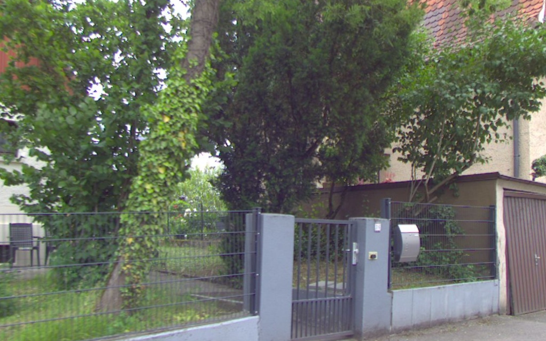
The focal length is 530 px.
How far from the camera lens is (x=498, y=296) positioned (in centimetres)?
808

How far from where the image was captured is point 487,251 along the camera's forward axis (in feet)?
27.4

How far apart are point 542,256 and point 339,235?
188 inches

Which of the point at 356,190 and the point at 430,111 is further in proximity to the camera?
the point at 356,190

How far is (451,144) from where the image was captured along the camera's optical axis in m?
9.16

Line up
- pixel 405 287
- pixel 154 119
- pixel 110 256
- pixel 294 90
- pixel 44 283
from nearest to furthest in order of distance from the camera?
pixel 110 256
pixel 154 119
pixel 405 287
pixel 44 283
pixel 294 90

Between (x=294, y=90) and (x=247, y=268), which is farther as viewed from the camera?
(x=294, y=90)

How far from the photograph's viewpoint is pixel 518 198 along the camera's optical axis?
347 inches

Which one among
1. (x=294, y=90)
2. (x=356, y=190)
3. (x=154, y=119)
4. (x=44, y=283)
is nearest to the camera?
(x=154, y=119)

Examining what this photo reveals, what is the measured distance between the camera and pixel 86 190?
776 centimetres

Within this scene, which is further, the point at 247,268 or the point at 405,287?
the point at 405,287

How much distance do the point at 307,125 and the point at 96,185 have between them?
316 cm

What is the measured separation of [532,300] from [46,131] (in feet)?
25.5

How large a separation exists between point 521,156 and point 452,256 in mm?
4531

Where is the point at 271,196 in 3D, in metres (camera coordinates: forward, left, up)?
(8.43, 0.03, -0.41)

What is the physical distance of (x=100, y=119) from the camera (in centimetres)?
725

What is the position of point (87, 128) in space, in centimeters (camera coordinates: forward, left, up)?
(713, 252, 55)

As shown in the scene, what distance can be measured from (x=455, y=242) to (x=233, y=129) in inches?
160

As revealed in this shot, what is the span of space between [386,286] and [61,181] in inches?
171

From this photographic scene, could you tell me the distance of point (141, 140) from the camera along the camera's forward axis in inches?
200

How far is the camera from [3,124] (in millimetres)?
9164

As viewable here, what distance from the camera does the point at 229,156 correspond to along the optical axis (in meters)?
8.45

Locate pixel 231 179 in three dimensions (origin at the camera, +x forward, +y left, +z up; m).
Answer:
(8.53, 0.68, -0.13)
